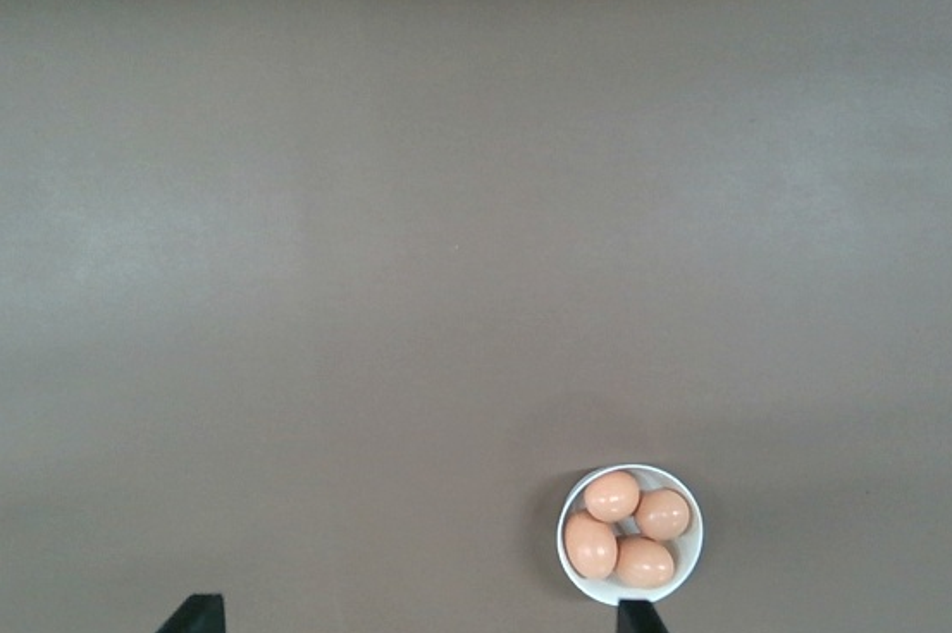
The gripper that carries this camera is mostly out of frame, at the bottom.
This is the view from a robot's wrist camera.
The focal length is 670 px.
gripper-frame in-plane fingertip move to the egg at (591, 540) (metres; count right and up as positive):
[0.110, -0.117]
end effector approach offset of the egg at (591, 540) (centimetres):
35.3
